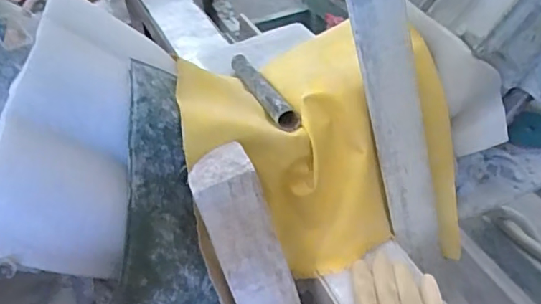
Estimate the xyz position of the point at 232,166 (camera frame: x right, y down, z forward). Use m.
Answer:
(-0.037, 0.014, 0.507)

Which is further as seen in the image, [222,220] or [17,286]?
[17,286]

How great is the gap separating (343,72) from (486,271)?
102.4 cm

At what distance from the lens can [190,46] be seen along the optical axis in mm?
1058

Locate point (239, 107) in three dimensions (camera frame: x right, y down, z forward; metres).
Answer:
(-0.035, -0.049, 0.583)

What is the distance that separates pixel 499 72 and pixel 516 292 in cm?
95.8

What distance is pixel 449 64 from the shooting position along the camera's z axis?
601mm

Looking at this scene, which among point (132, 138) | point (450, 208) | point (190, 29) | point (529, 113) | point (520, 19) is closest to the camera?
point (132, 138)

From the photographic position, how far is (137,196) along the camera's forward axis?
501mm

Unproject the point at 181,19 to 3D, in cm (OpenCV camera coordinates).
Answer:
(-19.3, -28.8, 112.9)

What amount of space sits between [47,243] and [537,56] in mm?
568

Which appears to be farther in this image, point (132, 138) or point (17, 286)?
point (17, 286)

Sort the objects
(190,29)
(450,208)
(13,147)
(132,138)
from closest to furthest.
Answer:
(13,147) < (132,138) < (450,208) < (190,29)

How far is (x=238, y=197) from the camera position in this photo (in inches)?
19.81

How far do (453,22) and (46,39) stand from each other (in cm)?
44.1

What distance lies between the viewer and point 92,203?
48.3cm

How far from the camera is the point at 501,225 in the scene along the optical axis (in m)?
1.354

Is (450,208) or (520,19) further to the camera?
(450,208)

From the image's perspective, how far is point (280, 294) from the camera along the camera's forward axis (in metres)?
0.561

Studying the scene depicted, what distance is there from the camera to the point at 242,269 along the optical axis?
0.540 metres

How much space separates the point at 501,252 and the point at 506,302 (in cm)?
13.2

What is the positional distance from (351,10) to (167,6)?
2.415 ft

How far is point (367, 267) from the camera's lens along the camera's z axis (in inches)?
23.58
